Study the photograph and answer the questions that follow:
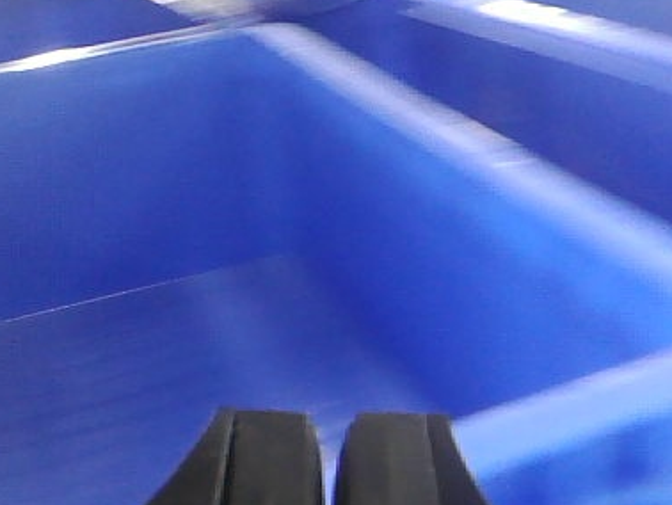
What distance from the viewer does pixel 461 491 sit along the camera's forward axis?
100 millimetres

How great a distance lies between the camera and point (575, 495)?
19.5cm

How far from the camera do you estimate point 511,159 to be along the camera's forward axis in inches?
12.67

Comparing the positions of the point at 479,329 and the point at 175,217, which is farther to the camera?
the point at 175,217

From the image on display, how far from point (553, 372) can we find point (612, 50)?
0.628 feet

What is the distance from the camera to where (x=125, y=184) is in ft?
1.84

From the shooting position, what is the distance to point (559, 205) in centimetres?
27.9

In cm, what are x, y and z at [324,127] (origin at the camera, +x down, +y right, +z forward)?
(-6.6, -0.6, 46.2)

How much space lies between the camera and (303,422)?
0.11m

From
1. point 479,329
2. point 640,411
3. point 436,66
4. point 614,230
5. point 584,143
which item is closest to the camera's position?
point 640,411

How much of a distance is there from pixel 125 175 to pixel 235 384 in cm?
16.3

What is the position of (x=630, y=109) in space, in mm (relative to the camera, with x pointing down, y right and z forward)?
(-69, 141, 432)

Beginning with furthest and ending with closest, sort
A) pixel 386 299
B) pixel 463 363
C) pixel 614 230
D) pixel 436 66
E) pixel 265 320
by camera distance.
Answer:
pixel 436 66, pixel 265 320, pixel 386 299, pixel 463 363, pixel 614 230

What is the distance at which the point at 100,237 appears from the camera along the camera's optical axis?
568 millimetres

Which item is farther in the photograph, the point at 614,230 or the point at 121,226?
the point at 121,226

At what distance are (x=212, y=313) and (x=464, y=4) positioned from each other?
0.25 m

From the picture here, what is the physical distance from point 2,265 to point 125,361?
11.1 centimetres

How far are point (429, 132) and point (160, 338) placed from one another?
254mm

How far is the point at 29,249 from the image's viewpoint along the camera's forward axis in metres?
0.56

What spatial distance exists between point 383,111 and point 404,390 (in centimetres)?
14.7

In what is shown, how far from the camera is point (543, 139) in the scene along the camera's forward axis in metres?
0.52

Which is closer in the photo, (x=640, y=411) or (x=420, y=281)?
(x=640, y=411)

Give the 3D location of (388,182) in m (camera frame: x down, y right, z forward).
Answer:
(-0.032, 0.024, 0.401)
